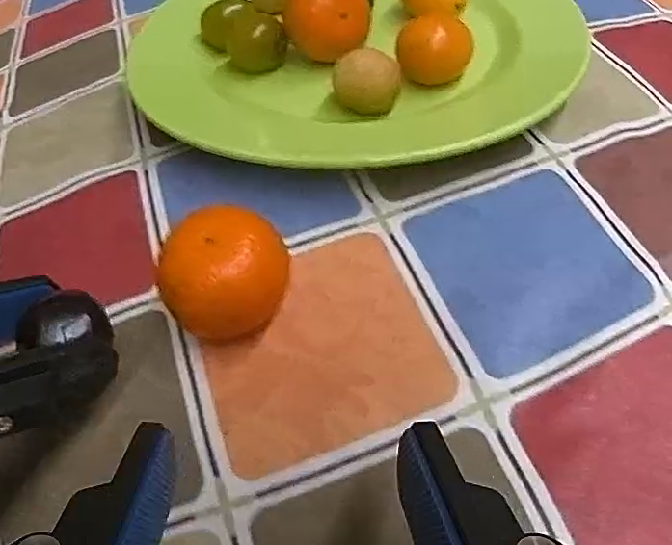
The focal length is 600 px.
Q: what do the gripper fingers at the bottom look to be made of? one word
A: Plastic
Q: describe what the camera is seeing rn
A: An orange citrus fruit sits on a colorful checkered tablecloth in front of a green plate of assorted fruit, with dark gripper fingers at the bottom edge.
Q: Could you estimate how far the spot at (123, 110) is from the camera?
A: about 26.7 cm
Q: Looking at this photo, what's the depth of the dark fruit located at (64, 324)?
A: about 14.7 cm
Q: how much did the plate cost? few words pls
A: Can't tell from the photo.
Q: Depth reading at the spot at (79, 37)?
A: about 33.0 cm
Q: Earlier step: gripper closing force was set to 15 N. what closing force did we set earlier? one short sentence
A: The closing force was set to 15 N.
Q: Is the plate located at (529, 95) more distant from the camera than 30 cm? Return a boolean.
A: false
